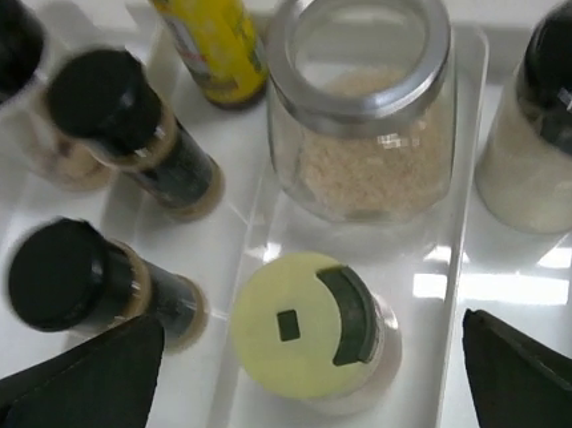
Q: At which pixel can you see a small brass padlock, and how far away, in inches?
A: I don't see the small brass padlock anywhere in the frame.
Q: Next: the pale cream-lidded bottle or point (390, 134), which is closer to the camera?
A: The pale cream-lidded bottle.
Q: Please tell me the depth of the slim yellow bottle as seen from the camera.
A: 9.8 inches.
